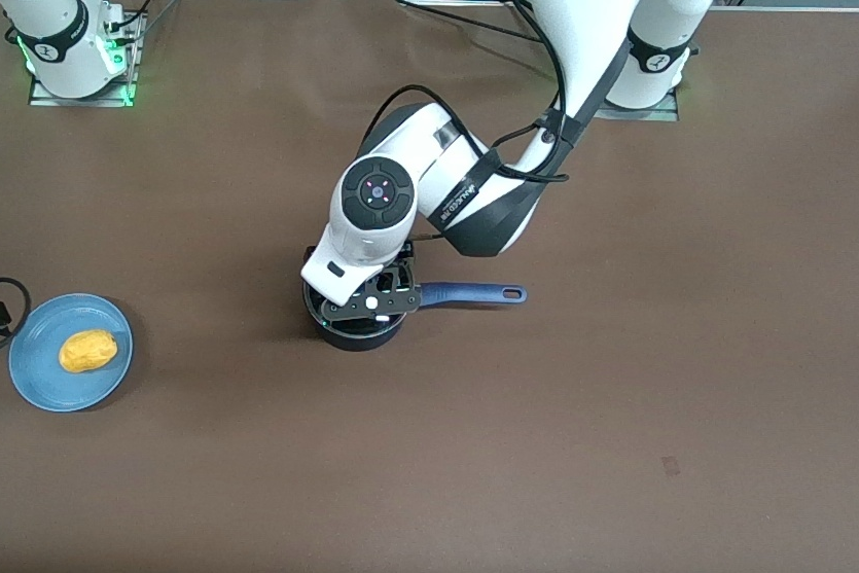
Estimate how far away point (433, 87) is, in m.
1.254
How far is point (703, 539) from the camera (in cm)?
100.4
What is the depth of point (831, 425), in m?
1.065
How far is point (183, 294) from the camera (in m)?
1.136
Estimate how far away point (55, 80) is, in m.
1.218
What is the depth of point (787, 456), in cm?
104.6
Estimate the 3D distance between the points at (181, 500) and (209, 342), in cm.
25.6
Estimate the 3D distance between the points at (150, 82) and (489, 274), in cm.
73.1
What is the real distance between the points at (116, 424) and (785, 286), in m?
1.136
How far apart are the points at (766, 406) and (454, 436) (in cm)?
50.3
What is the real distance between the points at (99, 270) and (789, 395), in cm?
115.7
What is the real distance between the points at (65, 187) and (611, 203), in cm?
97.3
